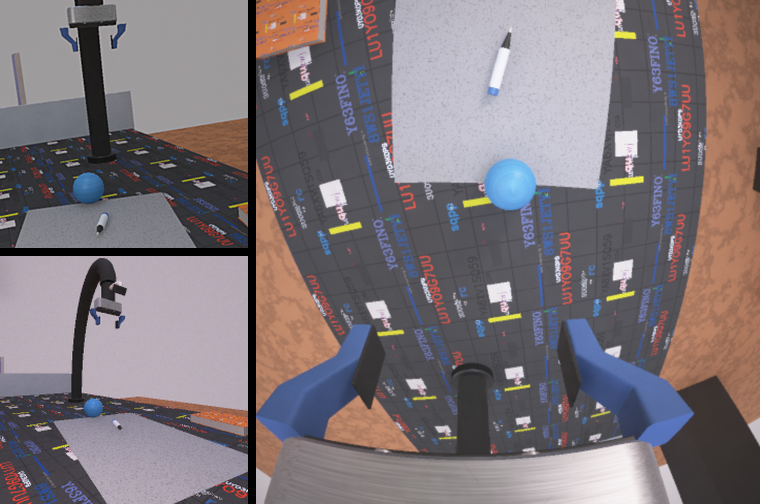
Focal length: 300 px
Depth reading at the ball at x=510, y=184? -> Its depth is about 34.6 centimeters.
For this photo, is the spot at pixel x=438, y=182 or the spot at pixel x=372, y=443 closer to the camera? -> That's the spot at pixel x=438, y=182.
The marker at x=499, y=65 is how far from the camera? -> The depth is 32.2 centimeters.
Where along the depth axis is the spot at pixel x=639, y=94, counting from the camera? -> Roughly 36.2 centimeters from the viewpoint.
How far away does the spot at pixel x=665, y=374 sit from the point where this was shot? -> 182.4 centimeters or so.
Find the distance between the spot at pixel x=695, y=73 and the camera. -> I'd say 34.6 centimeters.
